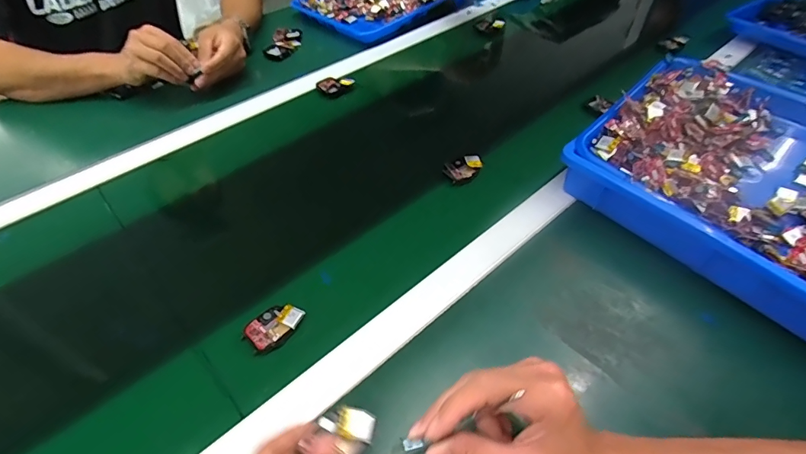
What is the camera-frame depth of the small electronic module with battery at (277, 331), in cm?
41.6
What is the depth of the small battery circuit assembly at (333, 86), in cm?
71.3
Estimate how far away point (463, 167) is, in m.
0.559
